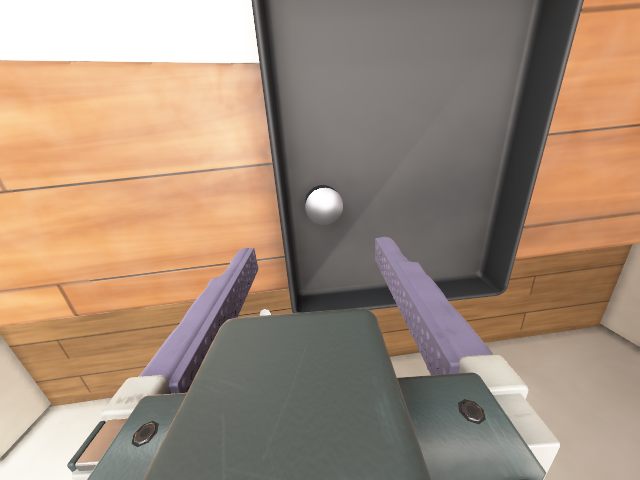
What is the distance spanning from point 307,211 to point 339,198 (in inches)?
1.42

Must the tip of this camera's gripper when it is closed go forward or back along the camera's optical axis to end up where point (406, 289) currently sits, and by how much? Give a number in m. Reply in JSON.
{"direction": "back", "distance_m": 0.060}

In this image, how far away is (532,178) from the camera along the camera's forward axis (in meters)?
0.247

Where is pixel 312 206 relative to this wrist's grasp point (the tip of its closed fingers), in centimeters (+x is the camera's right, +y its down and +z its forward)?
(-0.5, -4.4, 8.6)

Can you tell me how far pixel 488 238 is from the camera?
12.21 inches

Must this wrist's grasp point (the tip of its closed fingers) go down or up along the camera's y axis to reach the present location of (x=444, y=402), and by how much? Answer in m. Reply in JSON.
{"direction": "down", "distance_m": 0.025}

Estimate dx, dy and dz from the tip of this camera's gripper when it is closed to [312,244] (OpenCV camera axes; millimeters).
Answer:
(-6, -4, 125)

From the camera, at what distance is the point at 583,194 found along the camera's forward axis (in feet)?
1.014

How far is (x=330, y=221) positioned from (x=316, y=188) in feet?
0.124

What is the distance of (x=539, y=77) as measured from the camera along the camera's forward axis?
230 millimetres

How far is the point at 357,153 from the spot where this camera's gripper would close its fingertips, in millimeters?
142

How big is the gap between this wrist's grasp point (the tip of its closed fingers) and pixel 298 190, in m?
0.120

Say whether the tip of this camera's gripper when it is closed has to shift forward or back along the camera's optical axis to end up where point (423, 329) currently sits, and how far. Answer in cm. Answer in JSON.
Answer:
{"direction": "back", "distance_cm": 7.7}

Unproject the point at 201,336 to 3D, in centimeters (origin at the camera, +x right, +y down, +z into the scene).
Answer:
(-4.4, 3.6, 9.1)

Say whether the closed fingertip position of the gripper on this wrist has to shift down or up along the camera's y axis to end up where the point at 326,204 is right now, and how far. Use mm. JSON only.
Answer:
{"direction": "up", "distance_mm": 46}

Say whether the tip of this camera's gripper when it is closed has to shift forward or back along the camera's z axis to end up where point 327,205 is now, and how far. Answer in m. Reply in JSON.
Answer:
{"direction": "forward", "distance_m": 0.086}

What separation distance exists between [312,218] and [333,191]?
0.036 meters

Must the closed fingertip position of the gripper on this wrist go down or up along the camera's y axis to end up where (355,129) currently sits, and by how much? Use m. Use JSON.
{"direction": "up", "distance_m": 0.122}

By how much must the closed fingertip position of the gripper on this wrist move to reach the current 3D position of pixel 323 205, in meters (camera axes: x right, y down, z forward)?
(0.007, -0.045, 0.086)

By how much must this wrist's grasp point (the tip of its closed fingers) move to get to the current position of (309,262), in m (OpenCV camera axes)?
(-0.010, 0.018, 0.134)
